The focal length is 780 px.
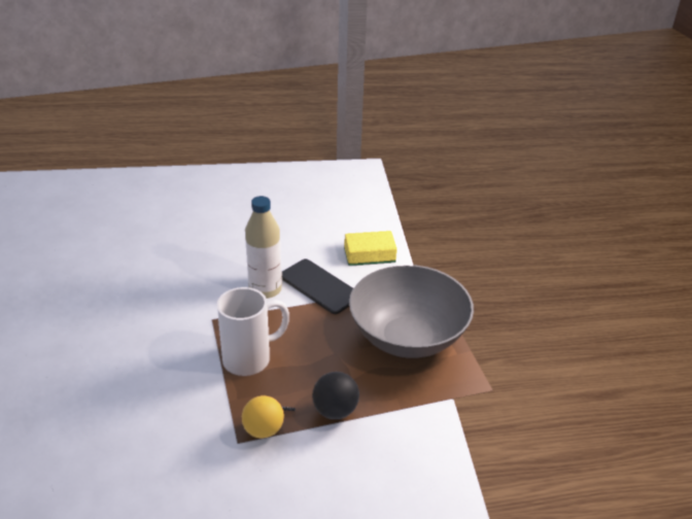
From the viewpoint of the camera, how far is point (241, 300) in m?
1.178

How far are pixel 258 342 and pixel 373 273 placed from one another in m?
0.231

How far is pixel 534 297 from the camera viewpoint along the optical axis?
2.670 m

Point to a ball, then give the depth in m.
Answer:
[263, 416], 1.055 m

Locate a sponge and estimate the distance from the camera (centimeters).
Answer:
(370,248), 138.2 centimeters

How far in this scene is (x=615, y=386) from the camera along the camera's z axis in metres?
2.345

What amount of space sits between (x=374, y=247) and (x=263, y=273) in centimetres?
21.3

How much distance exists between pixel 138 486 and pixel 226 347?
0.230 meters

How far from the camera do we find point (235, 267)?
138.6 cm

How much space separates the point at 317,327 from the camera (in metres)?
1.267

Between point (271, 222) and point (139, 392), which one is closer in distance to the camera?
point (139, 392)

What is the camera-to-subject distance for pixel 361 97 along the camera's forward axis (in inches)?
114.95

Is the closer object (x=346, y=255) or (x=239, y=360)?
(x=239, y=360)

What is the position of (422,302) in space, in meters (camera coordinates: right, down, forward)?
(0.127, 0.071, 1.294)

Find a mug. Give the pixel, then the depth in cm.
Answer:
(248,332), 112.9 cm

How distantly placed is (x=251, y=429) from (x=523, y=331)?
1.634 metres

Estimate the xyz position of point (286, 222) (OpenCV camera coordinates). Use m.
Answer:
(-0.112, -0.069, 1.496)

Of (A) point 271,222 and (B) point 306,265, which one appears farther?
(B) point 306,265

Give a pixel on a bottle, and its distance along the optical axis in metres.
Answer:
[263,249], 1.258 metres

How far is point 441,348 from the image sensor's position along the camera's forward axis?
1.162 metres

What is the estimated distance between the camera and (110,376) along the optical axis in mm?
1177
